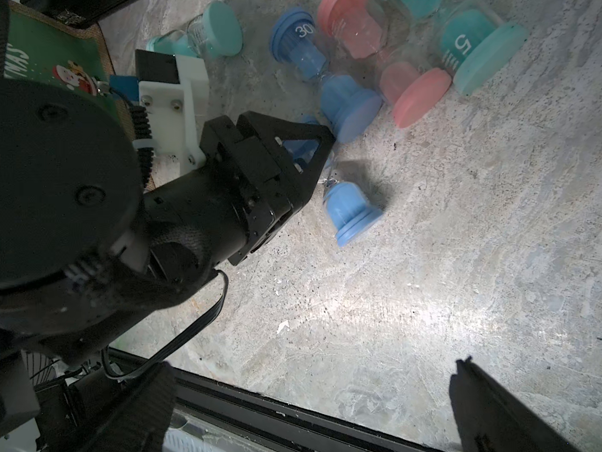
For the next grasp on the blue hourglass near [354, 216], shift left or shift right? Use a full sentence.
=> To grasp the blue hourglass near [354, 216], the jaws have to slide right.
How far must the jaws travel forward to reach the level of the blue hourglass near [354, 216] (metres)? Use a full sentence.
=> The along-axis distance from the fingertips to the blue hourglass near [354, 216] works out to 0.141 m.
